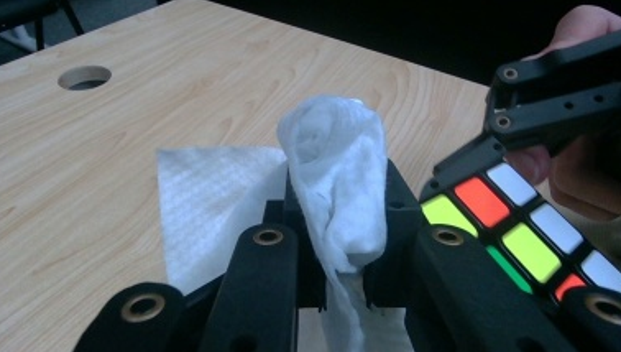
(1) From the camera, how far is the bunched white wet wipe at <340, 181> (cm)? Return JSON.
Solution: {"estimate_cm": 7.8}
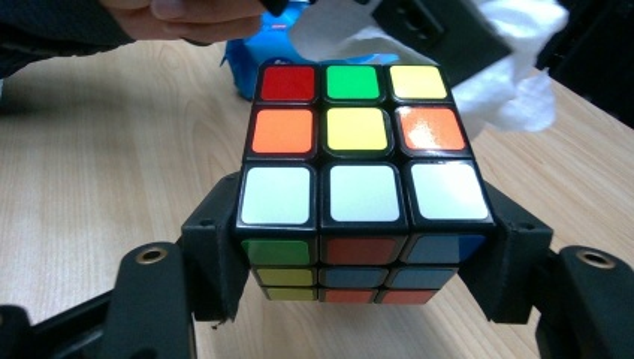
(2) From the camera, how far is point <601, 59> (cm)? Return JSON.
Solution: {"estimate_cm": 131.7}
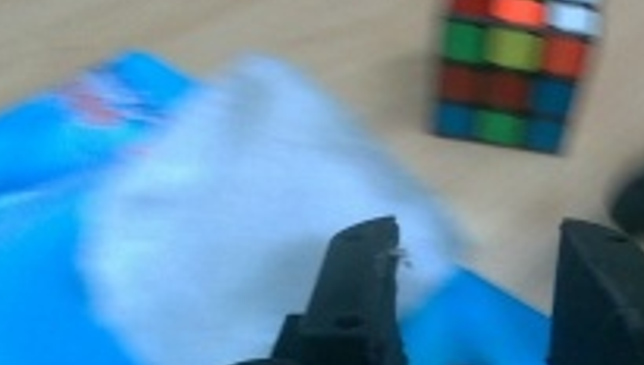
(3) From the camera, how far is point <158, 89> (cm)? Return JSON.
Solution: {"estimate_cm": 30.3}
